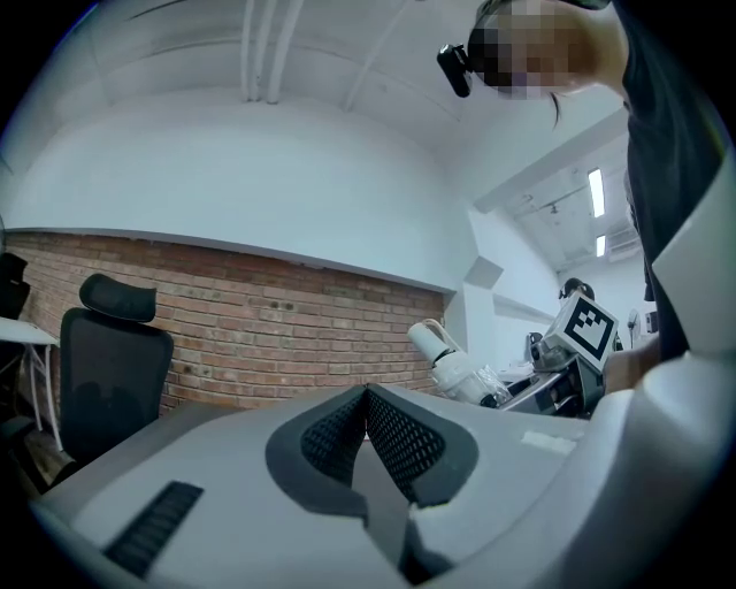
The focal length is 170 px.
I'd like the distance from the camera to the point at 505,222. About 2.059 meters
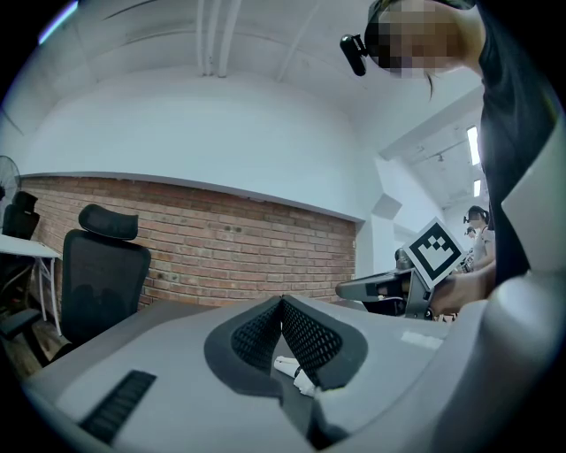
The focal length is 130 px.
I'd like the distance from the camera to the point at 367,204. About 1.127 meters
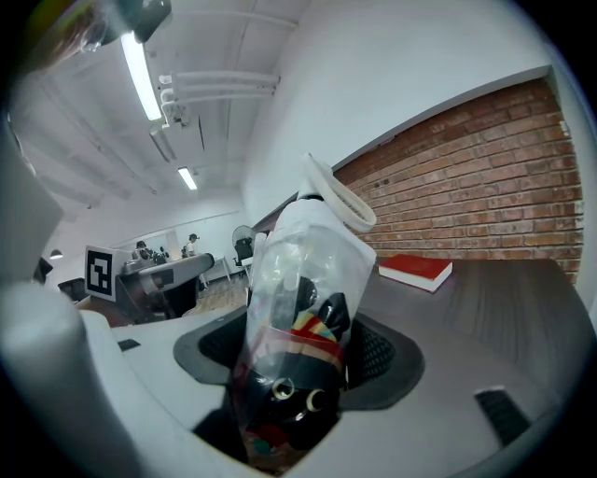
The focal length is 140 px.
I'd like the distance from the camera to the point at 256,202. About 3.139 meters
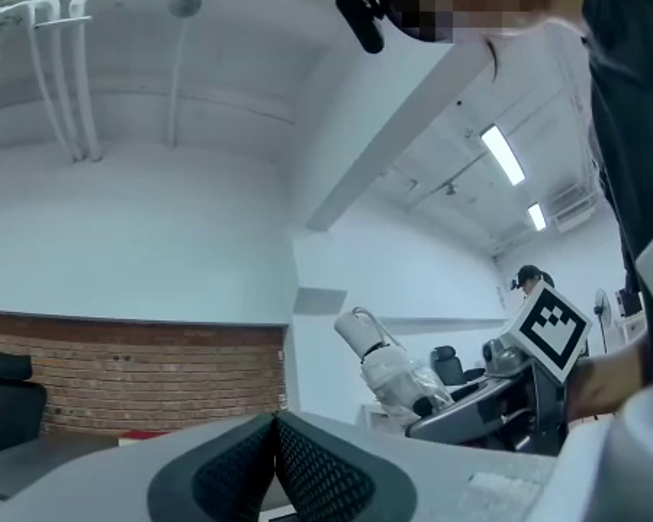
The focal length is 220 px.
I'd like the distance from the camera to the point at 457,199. About 3.270 meters
